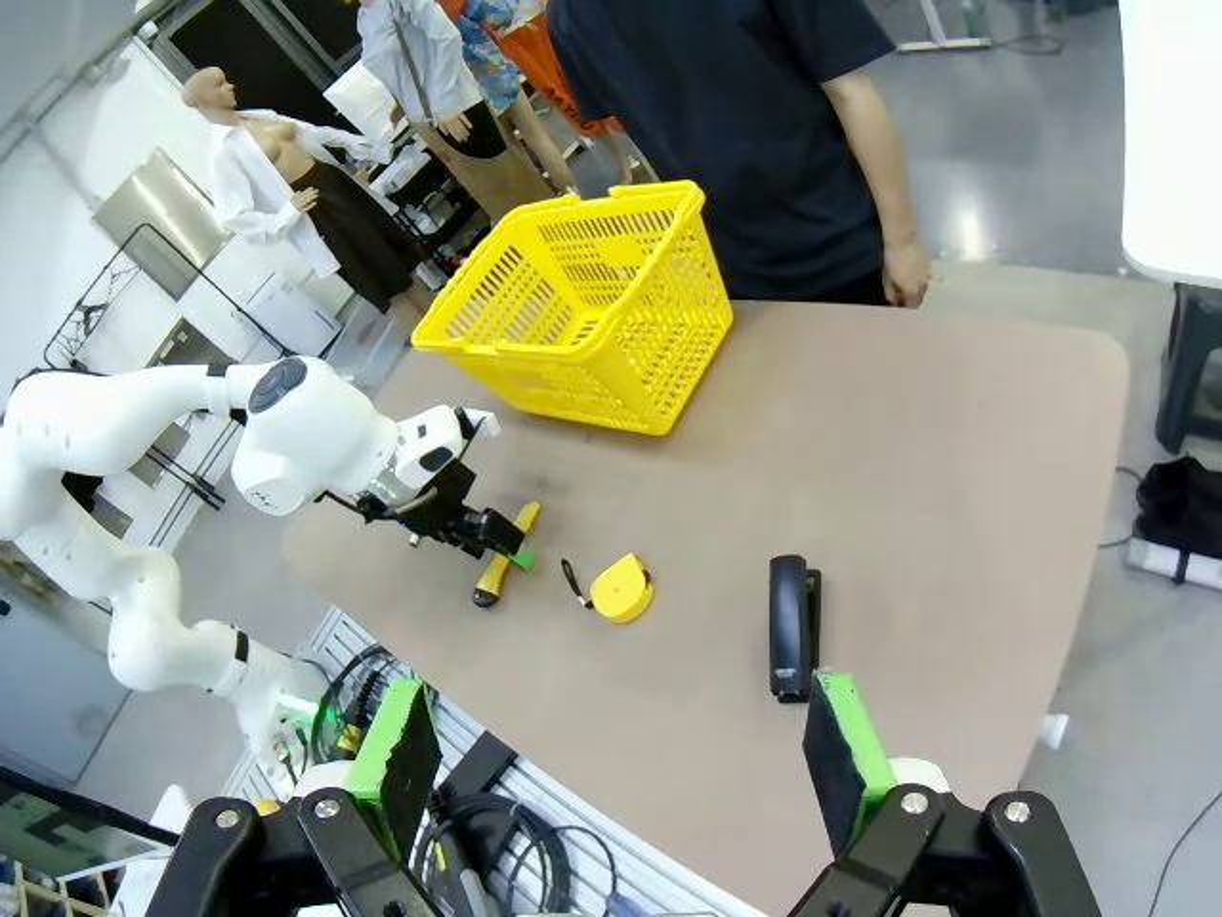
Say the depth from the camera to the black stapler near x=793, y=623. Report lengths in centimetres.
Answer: 52.5 cm, roughly.
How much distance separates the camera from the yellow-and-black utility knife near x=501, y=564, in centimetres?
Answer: I'd say 79.4 cm.
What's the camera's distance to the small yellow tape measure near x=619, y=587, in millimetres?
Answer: Looks like 672 mm.
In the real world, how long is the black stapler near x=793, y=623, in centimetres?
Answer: close to 11.9 cm
